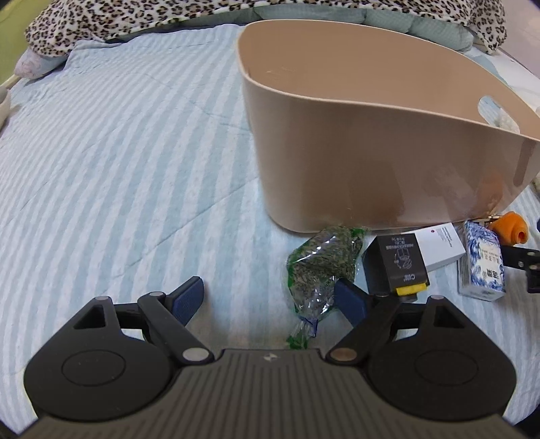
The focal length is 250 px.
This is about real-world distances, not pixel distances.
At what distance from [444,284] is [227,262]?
170mm

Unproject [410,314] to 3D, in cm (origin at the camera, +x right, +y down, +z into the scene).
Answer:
(5.4, 3.7, 8.3)

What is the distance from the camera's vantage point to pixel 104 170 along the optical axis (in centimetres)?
21.6

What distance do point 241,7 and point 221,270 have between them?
0.62m

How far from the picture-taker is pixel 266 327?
0.483 feet

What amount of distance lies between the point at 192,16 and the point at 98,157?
1.624ft

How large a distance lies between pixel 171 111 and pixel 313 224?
0.724 feet

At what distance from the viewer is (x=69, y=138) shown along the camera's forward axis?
245mm

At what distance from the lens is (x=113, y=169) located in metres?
0.22

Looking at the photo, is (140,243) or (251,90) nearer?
(251,90)

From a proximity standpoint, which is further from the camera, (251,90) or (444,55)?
(444,55)

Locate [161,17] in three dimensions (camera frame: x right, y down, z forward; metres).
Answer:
(-0.281, -0.519, 0.440)

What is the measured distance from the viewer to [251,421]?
0.04 metres

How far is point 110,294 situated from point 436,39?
0.90m

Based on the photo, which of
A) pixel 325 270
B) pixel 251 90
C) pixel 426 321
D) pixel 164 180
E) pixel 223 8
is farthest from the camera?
pixel 223 8

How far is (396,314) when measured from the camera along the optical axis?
82mm

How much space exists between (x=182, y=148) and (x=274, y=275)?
15.4 cm

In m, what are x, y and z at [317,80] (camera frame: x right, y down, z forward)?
(0.054, -0.163, 0.260)

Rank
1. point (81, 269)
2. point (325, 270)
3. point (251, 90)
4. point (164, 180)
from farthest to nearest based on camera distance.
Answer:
1. point (164, 180)
2. point (81, 269)
3. point (325, 270)
4. point (251, 90)

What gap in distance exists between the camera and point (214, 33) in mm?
446

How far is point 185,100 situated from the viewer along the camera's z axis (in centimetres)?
27.9

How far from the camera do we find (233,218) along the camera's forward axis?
7.52 inches

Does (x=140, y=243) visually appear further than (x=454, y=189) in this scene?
Yes
